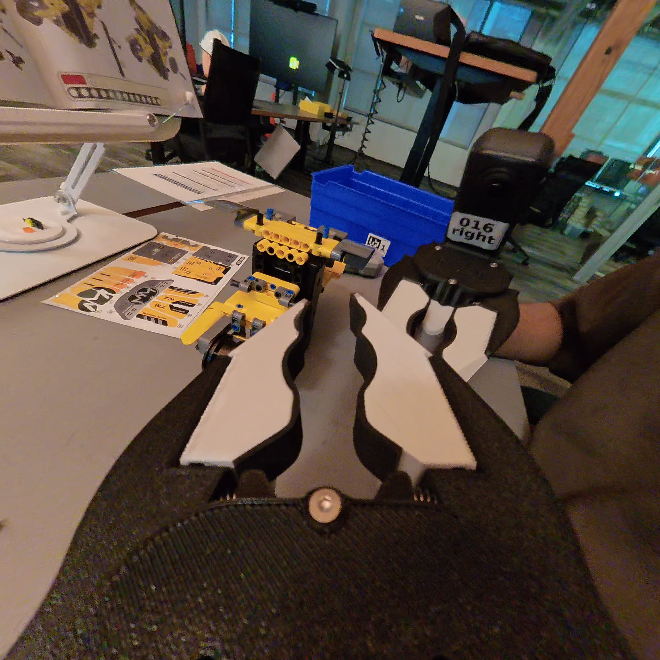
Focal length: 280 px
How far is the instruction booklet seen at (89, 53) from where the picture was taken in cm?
around 23.9 cm
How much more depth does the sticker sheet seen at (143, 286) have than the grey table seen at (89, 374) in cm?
around 9.3 cm
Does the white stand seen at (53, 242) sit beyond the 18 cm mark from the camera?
yes
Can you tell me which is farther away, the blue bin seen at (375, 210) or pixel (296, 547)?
the blue bin seen at (375, 210)
